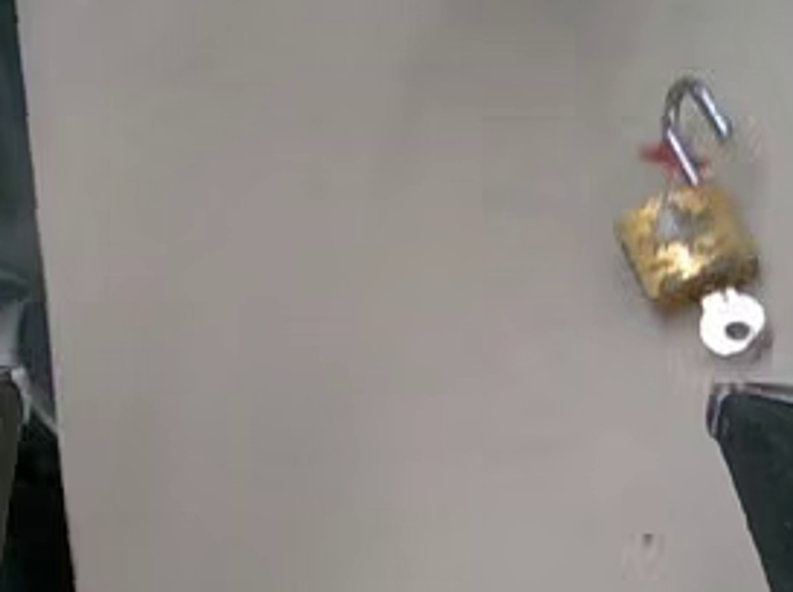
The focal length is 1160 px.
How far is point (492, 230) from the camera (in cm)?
26.5
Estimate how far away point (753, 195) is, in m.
0.24
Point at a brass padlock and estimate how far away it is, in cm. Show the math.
Pixel: (686, 239)
Edge pixels: (620, 234), (740, 210)
Size in the image = √((740 − 620)² + (234 − 210)²) = 122 px
Physical size ≈ 2.4 cm
Depth = focal length × physical size / size in the image = 1160 × 2.4 / 122 = 22.8 cm
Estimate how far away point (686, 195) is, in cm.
24.4
